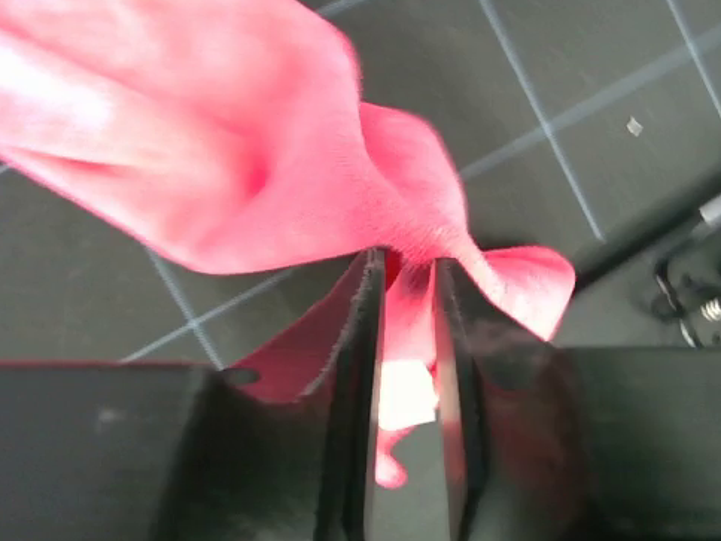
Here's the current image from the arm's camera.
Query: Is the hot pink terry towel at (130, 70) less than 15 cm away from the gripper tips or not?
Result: no
